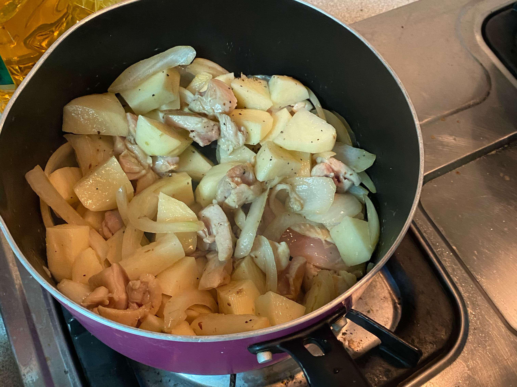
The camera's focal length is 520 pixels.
How far do you reckon the sliced onion located at column 152, row 67 is from the cubed potato located at column 227, row 323? (Unit: centimetres) A rough figure will do. Digits only. Answer: 16
Sanity check: how long is the sliced onion located at column 152, row 67 really? (Unit: centimetres) A rough figure will do. Digits only. Answer: 6
